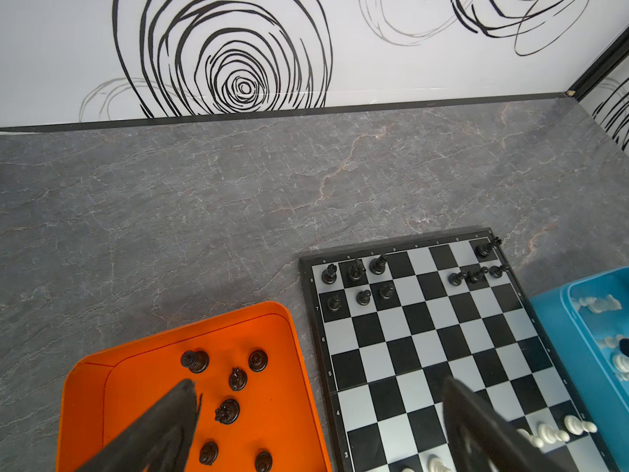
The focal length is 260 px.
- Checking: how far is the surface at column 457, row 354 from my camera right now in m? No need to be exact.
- The camera is 0.29 m from the surface at column 457, row 354.
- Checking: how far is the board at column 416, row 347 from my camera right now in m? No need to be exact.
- The camera is 0.29 m from the board at column 416, row 347.
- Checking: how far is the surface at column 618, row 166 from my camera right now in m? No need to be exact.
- The camera is 0.49 m from the surface at column 618, row 166.
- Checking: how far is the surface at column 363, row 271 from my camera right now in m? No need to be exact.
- The camera is 0.30 m from the surface at column 363, row 271.
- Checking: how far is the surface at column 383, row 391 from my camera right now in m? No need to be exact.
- The camera is 0.27 m from the surface at column 383, row 391.
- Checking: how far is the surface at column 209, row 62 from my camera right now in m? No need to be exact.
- The camera is 0.41 m from the surface at column 209, row 62.
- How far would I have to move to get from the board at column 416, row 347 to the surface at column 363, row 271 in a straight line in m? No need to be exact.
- Roughly 0.10 m in a straight line.
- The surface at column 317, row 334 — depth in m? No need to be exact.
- Somewhere near 0.29 m.
